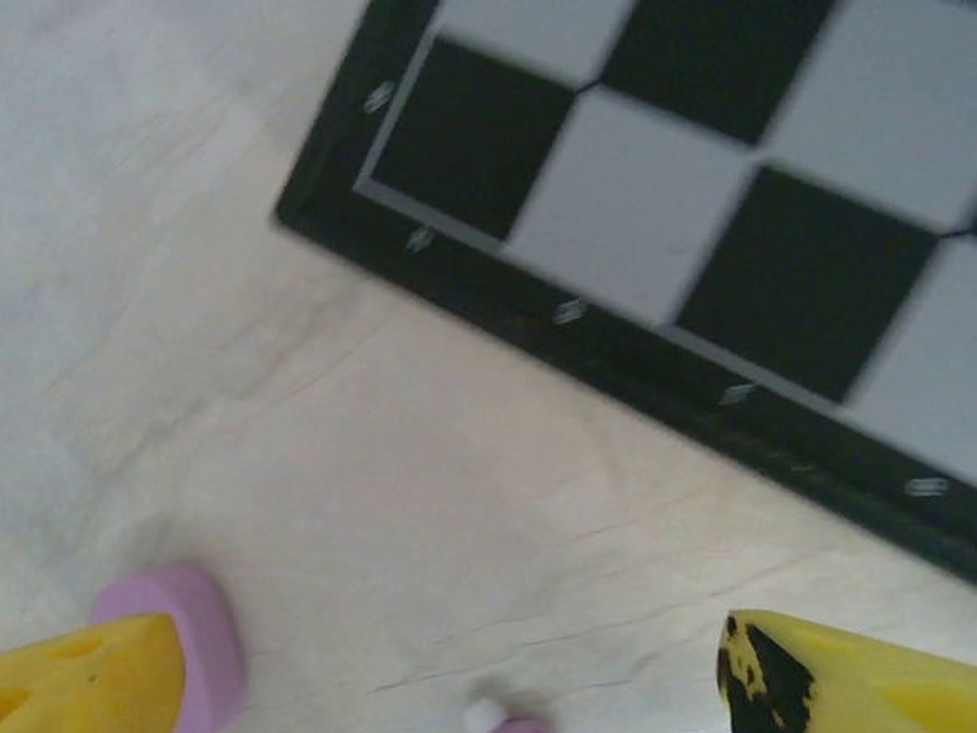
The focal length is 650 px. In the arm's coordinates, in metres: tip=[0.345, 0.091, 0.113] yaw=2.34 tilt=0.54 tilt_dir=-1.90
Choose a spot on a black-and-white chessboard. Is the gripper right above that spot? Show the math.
Black-and-white chessboard: at (695, 218)
Spot straight below the gripper: (538, 524)
Offset right in the image ≈ 0.041 m
Offset up in the image ≈ 0.075 m
Image right, in the arm's axes = (cos(yaw), sin(yaw)) = (cos(2.34), sin(2.34)) = (-0.696, 0.718)
Image up, in the arm's axes = (-sin(yaw), cos(yaw)) = (-0.718, -0.696)
Move = offset right × image right + offset up × image up = 0.041 × (-0.696, 0.718) + 0.075 × (-0.718, -0.696) = (-0.082, -0.023) m
Target = tip + move = (0.345, 0.091) + (-0.082, -0.023) = (0.263, 0.068) m
Length of the move = √((-0.082)² + (-0.023)²) = 0.085 m
Lined up (within 0.02 m)? 0.085 ≥ 0.02, so no
